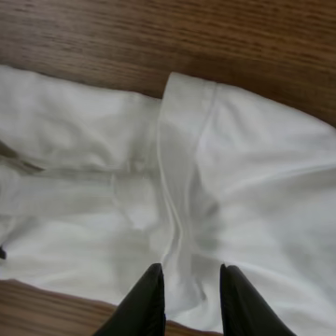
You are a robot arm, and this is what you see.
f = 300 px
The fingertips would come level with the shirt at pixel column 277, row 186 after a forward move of 8.4 cm.
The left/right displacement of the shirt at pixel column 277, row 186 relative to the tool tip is 4.5 cm right.
